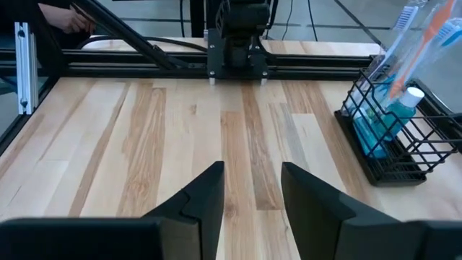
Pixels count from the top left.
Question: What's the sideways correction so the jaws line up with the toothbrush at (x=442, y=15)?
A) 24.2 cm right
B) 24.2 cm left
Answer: A)

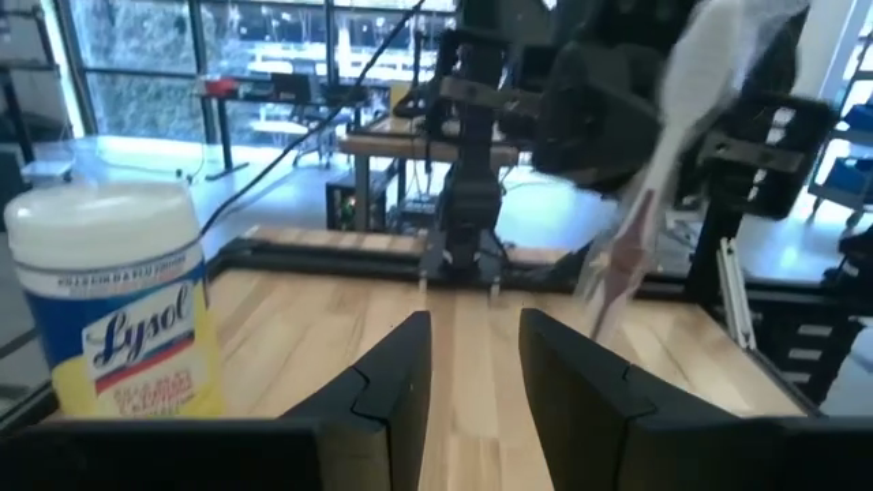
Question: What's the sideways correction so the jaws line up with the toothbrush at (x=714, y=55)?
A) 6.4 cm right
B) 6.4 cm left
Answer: A)

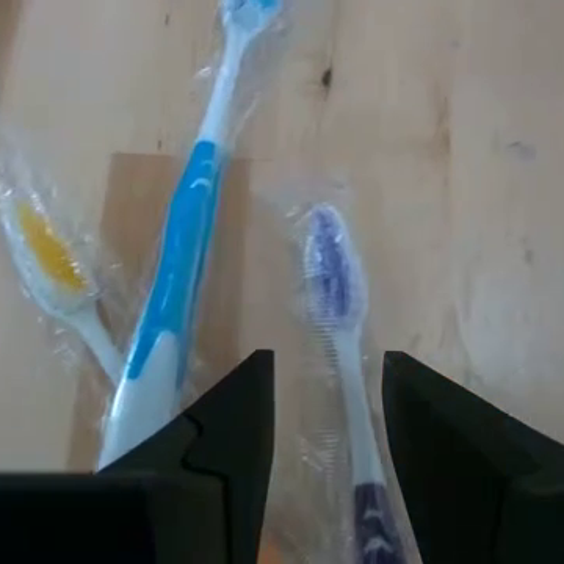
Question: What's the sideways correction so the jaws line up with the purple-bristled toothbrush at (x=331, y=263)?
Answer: 0.2 cm right

